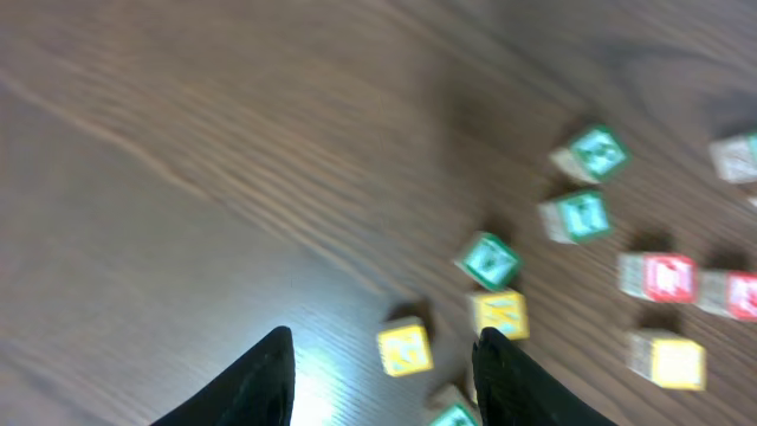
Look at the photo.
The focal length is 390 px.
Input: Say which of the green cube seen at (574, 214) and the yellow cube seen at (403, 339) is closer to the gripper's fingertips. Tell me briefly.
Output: Closest is the yellow cube.
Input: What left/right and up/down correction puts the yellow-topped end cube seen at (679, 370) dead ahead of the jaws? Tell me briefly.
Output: You'd go 7.9 in right and 5.3 in down.
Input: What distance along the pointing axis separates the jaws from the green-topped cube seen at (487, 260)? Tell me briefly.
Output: 6.0 in or so.
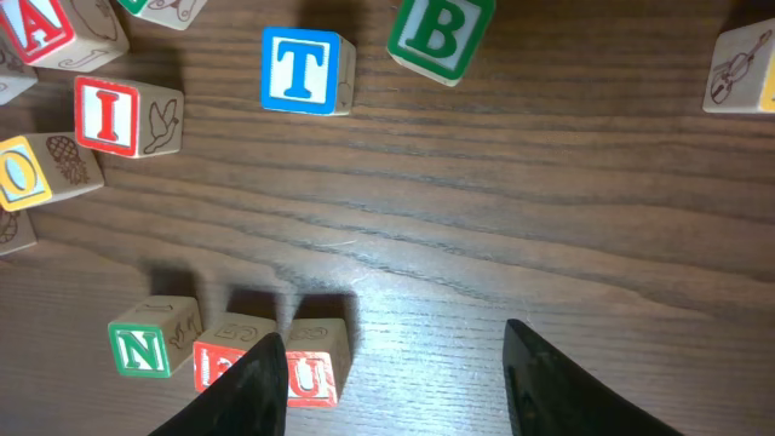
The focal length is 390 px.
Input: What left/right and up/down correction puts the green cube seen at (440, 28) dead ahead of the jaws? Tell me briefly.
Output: You'd go 0.8 in right and 2.9 in up.
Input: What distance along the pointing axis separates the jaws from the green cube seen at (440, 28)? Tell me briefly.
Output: 3.2 in or so.
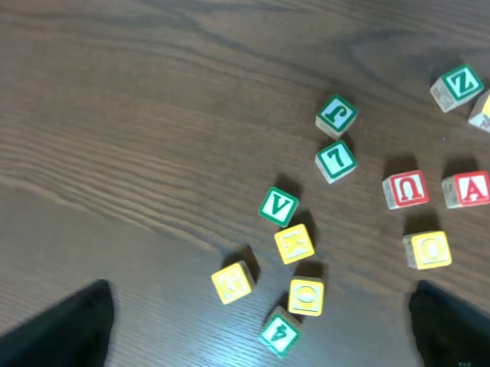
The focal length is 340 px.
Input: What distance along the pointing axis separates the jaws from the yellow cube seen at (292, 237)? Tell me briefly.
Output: 7.5 in or so.
